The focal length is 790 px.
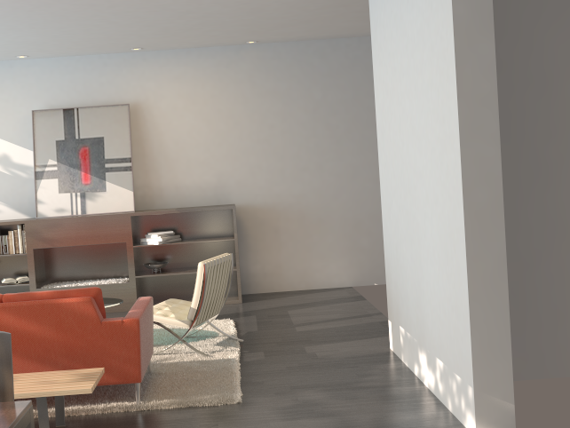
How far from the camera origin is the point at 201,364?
628 centimetres

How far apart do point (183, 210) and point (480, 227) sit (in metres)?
5.39

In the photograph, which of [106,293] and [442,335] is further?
[106,293]

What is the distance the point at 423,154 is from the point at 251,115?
16.7ft

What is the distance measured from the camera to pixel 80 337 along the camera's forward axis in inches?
201

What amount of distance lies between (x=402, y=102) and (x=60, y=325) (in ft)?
9.12

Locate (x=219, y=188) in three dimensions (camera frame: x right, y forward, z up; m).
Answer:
(-0.83, 9.93, 0.32)

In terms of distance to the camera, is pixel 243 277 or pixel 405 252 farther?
pixel 243 277

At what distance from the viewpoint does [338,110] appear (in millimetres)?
9994

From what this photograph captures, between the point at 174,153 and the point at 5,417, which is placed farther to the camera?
the point at 174,153

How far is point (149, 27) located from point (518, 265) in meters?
4.75

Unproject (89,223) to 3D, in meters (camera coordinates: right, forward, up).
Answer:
(-2.30, 9.15, -0.11)

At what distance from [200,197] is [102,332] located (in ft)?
16.1

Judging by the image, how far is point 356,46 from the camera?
9974 mm

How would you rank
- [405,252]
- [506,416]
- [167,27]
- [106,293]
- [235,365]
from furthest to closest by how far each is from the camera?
[106,293] > [167,27] > [235,365] > [405,252] > [506,416]

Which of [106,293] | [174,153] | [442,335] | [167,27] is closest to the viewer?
[442,335]

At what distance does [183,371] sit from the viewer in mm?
6090

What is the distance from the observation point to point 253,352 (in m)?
6.74

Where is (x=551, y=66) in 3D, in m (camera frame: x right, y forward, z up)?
(1.78, 5.39, 0.99)

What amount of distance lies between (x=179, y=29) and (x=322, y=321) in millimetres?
3485

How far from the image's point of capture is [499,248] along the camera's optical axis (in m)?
4.35

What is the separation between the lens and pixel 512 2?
5.35m

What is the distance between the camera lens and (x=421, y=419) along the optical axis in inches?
188
